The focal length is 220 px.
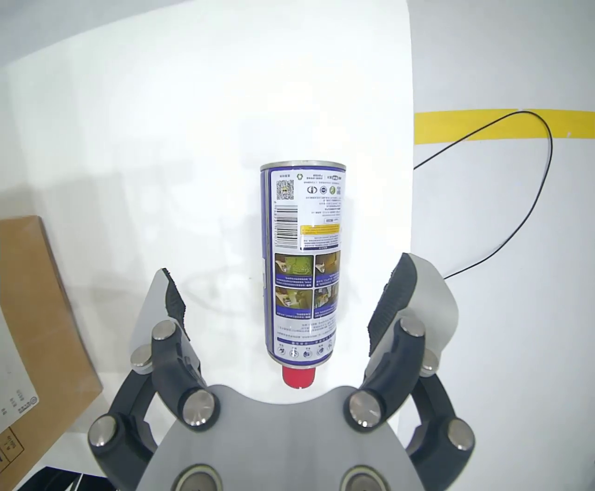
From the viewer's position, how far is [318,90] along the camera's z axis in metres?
0.196

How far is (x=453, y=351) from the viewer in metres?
0.904

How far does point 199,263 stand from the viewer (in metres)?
0.230

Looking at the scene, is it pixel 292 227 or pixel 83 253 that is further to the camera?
pixel 83 253

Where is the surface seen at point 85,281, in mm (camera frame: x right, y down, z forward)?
(-228, 39, 242)

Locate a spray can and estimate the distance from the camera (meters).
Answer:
[300, 261], 0.159 meters

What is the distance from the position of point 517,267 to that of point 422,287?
1100 millimetres

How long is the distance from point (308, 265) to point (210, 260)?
116mm

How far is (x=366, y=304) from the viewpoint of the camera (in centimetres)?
23.5

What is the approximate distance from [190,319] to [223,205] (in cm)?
12.9

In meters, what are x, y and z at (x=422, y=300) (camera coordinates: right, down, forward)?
(0.048, 0.020, 0.082)

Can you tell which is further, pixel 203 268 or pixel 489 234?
pixel 489 234

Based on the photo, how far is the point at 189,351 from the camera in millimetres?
81

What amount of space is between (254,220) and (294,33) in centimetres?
17.0

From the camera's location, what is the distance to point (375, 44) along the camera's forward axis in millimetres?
186

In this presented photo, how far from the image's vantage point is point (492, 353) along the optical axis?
897mm

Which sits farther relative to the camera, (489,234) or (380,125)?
(489,234)

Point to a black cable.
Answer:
(532, 209)

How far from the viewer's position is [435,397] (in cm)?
7.3
